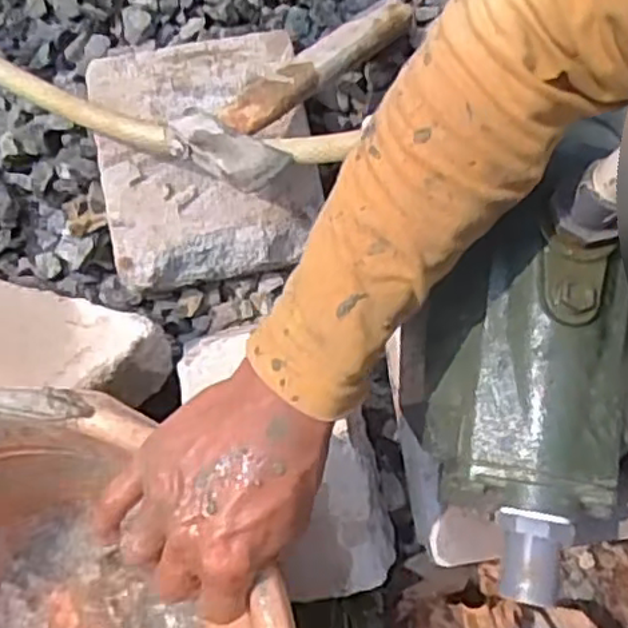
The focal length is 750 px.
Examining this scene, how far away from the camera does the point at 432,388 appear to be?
1.414 feet

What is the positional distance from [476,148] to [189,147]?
0.822 feet

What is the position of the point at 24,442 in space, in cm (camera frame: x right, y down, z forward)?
(-15.9, 6.8, 44.2)

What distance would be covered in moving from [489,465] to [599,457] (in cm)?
5.9

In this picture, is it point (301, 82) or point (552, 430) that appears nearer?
point (552, 430)

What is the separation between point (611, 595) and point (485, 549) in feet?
0.594

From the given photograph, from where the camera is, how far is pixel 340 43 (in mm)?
572

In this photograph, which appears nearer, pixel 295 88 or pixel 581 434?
pixel 581 434

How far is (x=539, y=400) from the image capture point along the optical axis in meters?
0.391

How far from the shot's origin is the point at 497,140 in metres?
0.304

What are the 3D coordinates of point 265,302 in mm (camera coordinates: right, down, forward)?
(-42, -13, 667)

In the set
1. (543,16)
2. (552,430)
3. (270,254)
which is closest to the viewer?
(543,16)

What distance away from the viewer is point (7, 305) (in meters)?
0.583

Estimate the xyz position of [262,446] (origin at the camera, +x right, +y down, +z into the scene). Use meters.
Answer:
(-0.022, 0.058, 0.355)

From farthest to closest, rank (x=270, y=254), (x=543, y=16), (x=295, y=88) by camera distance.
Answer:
(x=270, y=254) → (x=295, y=88) → (x=543, y=16)

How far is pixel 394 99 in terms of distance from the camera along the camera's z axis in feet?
1.026

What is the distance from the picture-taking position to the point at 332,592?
56.4 cm

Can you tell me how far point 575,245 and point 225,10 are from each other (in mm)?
420

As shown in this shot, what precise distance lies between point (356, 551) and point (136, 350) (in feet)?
0.687

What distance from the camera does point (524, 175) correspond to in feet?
1.049

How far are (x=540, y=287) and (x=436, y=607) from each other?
282mm

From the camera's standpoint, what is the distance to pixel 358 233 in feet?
1.082

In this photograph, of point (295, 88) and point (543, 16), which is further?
point (295, 88)
